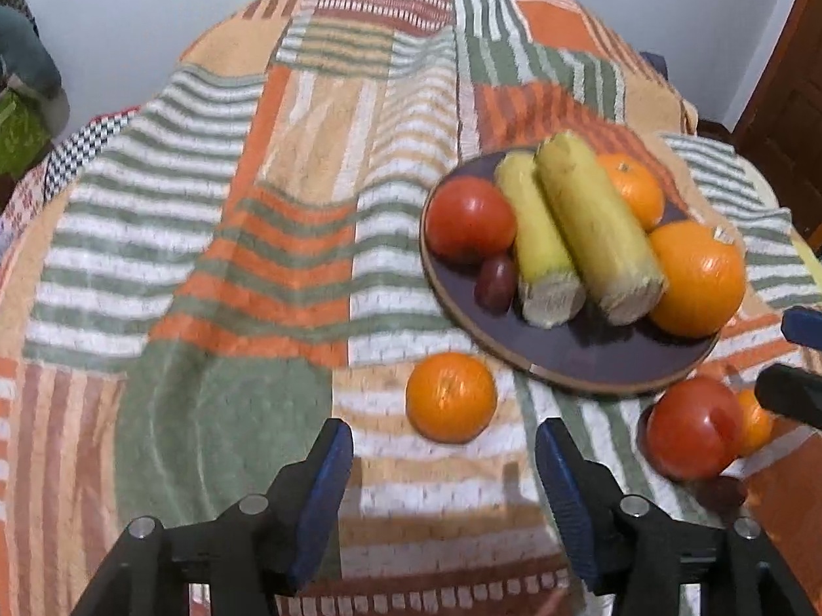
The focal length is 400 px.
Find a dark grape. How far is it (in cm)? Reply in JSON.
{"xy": [496, 290], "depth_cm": 19.2}
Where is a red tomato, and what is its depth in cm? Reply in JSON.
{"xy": [469, 218], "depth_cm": 18.7}
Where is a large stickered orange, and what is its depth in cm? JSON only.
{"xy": [698, 279], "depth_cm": 16.8}
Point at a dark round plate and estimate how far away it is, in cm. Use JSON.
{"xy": [583, 354], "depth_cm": 19.2}
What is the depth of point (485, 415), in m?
0.16
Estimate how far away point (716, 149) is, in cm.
35.0
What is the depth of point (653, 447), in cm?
15.7
